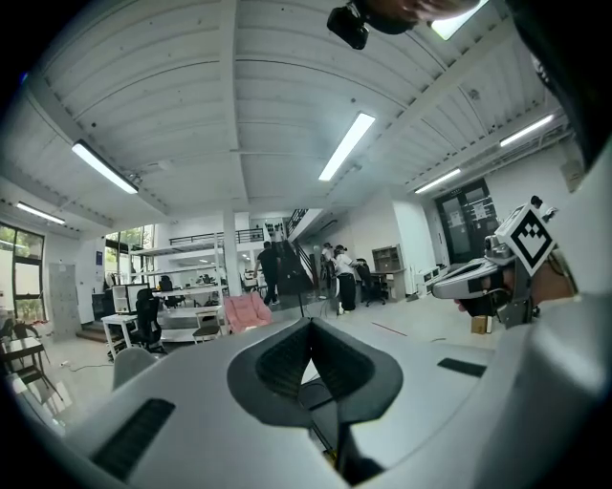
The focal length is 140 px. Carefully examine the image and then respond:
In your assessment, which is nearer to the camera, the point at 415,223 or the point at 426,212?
the point at 415,223

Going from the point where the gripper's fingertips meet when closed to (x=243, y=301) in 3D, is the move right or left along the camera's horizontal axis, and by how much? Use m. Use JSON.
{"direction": "left", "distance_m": 1.166}

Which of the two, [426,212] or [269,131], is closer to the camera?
[269,131]

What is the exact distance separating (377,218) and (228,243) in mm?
3739

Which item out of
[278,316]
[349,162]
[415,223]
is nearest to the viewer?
[349,162]

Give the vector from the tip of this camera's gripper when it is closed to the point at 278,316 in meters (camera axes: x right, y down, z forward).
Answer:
(-0.699, 1.540, 2.940)

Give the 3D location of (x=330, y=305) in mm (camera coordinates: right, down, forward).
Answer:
(507, 1427, 3340)

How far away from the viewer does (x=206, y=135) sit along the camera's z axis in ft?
4.24

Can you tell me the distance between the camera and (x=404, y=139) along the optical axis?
1.81 metres

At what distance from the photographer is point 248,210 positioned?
10.012 feet

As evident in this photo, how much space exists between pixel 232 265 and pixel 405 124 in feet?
12.16

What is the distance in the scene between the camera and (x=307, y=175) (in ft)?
8.63

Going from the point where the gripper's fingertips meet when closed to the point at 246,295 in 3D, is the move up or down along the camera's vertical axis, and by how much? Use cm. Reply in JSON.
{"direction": "down", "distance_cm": 84.4}

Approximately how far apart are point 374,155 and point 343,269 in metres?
2.31

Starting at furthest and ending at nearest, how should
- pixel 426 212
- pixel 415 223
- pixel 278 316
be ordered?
pixel 426 212 > pixel 415 223 > pixel 278 316

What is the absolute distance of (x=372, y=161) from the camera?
2.16 metres

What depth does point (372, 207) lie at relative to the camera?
3.84 m

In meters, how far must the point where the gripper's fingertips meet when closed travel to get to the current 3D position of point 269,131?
2.13

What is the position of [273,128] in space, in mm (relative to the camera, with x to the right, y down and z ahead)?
(-440, -1471, 1487)

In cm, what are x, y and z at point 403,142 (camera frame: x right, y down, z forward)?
(157.0, -174.2, 187.6)

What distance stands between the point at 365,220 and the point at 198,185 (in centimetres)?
421.2

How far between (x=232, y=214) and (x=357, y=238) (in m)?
3.61

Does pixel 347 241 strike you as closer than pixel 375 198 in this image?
No

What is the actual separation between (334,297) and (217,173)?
354.6 centimetres

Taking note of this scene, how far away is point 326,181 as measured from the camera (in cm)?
295.1

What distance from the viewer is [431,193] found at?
3880 millimetres

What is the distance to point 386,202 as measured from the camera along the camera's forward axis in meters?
3.40
